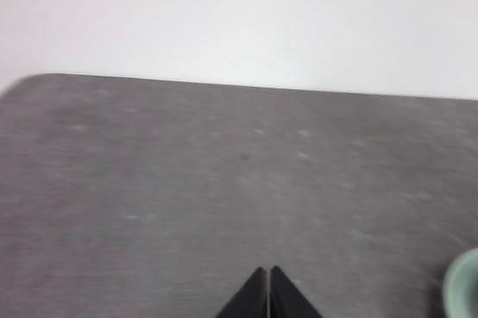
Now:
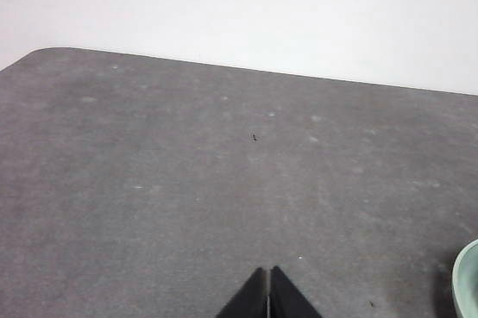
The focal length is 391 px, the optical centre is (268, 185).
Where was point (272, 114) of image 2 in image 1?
[260, 131]
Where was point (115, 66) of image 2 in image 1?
[102, 90]
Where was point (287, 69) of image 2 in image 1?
[274, 83]
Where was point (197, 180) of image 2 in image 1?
[190, 206]
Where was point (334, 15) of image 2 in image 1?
[317, 29]
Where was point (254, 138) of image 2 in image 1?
[245, 157]
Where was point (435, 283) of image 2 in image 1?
[429, 298]
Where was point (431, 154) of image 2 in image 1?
[420, 164]
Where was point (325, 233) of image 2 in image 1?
[319, 254]
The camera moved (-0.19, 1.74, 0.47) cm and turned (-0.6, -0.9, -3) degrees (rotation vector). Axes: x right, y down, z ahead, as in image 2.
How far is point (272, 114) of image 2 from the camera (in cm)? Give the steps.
In image 1: (260, 131)
Lens distortion: small
Without the rotation = (260, 131) rotated by (0.6, 0.9, 3) degrees = (269, 127)
Parallax in y = 127 − 114 = 13 px
Pixels from centre = 127 − 185 = -58 px
Depth = (focal length × move down − pixels from centre × move ahead) ÷ parallax = (391 × 1.74 − (-58) × 0.47) ÷ 13 = (680.34 − (-27.26)) ÷ 13 = 707.6 ÷ 13 = 54.4 cm
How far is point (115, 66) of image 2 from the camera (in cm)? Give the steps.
In image 1: (102, 90)
Lens distortion: small
Without the rotation = (102, 90) rotated by (0.6, 0.9, 3) degrees = (114, 78)
Parallax in y = 78 − 66 = 12 px
Pixels from centre = 78 − 185 = -107 px
Depth = (focal length × move down − pixels from centre × move ahead) ÷ parallax = (391 × 1.74 − (-107) × 0.47) ÷ 12 = (680.34 − (-50.29)) ÷ 12 = 730.63 ÷ 12 = 60.9 cm
